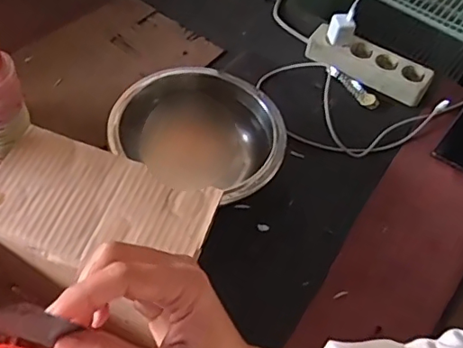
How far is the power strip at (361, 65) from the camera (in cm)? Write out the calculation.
Edge pixels: (308, 38), (426, 91)
True size ≈ 20.8 cm
Apparent size = √((426 − 308)² + (91 − 38)²) = 129 px
Focal length ≈ 540 px
Depth = focal length × true size ÷ apparent size = 540 × 20.8 ÷ 129 = 87.1 cm
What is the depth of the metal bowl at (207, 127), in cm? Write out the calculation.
Edge pixels: (123, 91), (282, 164)
True size ≈ 23.1 cm
Apparent size = √((282 − 123)² + (164 − 91)²) = 175 px
Depth = focal length × true size ÷ apparent size = 540 × 23.1 ÷ 175 = 71.3 cm
